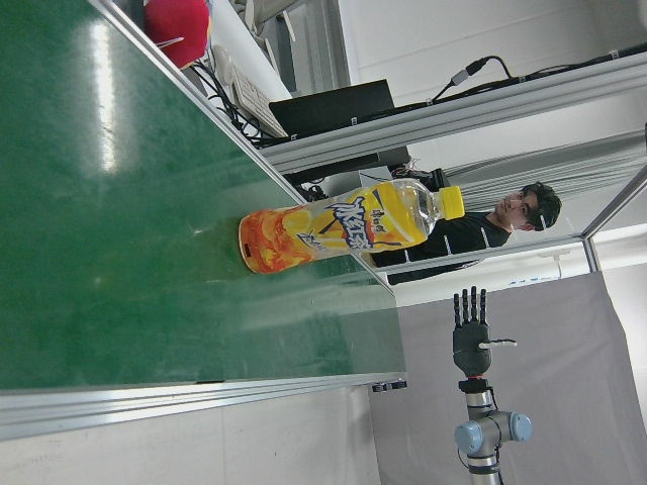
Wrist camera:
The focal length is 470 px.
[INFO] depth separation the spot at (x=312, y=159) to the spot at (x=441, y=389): 3.1 ft
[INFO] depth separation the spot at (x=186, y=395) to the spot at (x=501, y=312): 4.7 ft
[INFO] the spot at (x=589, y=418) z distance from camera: 5.2 ft
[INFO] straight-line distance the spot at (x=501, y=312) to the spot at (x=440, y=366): 1.0 ft
